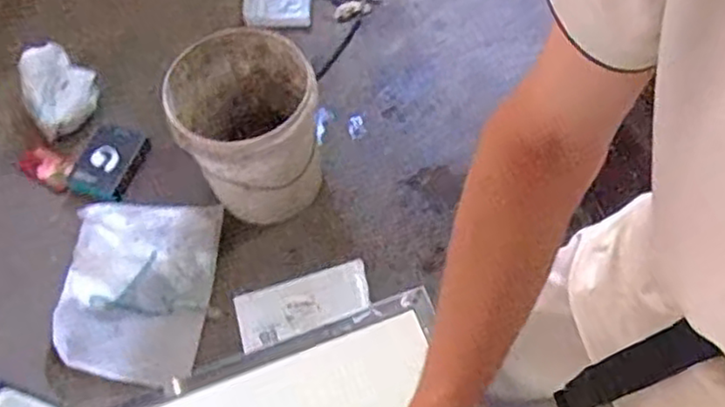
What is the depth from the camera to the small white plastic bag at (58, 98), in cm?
136.1
